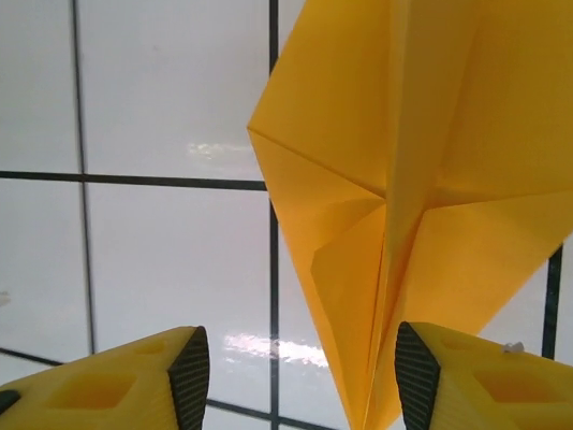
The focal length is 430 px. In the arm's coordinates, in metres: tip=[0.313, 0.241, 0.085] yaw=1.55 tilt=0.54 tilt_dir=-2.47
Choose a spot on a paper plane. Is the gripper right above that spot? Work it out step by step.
Paper plane: at (432, 142)
Going straight down, the gripper lands at: (351, 289)
Offset right in the picture ≈ 0.024 m
Offset up in the picture ≈ 0.047 m
Picture right, in the arm's axes = (cos(yaw), sin(yaw)) = (cos(1.55), sin(1.55)) = (0.021, 1.000)
Picture up, in the arm's axes = (-sin(yaw), cos(yaw)) = (-1.000, 0.021)
Move = offset right · picture right + offset up · picture up = 0.024 · (0.021, 1.000) + 0.047 · (-1.000, 0.021) = (-0.046, 0.025) m
Goal = tip + move = (0.313, 0.241) + (-0.046, 0.025) = (0.267, 0.266) m
Distance to move = √((-0.046)² + 0.025²) = 0.052 m
Lined up (within 0.02 m)? 0.052 ≥ 0.02, so no
